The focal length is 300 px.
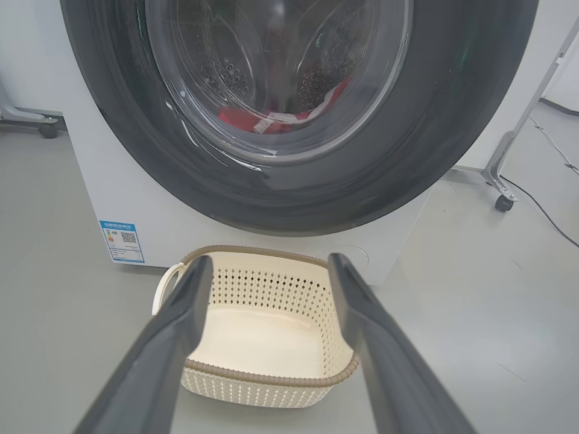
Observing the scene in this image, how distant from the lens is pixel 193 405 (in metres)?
0.422

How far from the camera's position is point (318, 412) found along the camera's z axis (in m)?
0.448

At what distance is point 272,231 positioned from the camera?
0.416 metres

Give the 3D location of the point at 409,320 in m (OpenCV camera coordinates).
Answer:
(0.251, 0.219, 0.626)

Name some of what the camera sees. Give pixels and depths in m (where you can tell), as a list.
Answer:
- small blue label [122,240]: 0.547 m
- soft clothes [266,120]: 0.483 m
- partly open door [422,138]
- big white washing machine [169,222]: 0.521 m

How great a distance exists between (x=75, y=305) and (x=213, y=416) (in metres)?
0.338

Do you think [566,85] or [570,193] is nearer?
[570,193]

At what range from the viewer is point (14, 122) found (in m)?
1.010

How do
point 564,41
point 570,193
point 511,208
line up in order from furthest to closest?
point 570,193 > point 511,208 > point 564,41

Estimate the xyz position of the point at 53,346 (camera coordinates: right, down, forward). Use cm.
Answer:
(-39.9, 22.0, 45.1)

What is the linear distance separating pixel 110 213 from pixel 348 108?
1.442 feet

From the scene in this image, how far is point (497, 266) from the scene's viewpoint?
0.829 metres

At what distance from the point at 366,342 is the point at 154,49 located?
43.3 cm

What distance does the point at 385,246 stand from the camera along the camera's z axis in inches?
22.74

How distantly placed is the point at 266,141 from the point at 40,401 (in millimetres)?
520

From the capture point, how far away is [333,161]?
432 millimetres

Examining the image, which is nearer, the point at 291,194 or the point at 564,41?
the point at 291,194

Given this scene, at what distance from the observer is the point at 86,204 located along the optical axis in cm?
75.6
